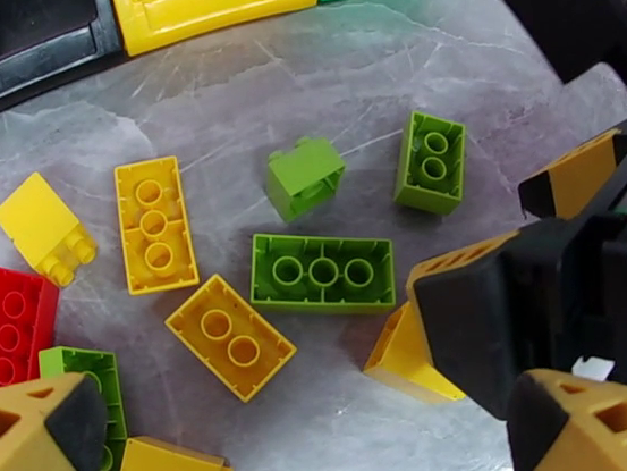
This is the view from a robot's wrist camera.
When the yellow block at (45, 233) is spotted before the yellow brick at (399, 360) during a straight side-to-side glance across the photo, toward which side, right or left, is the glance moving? Right
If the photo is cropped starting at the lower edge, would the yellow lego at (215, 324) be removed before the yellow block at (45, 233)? Yes
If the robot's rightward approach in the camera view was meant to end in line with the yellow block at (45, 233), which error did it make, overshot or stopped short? Overshot
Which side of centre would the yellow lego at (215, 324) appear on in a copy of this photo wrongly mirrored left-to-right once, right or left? Right
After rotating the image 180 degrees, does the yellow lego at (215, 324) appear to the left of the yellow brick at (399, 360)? No
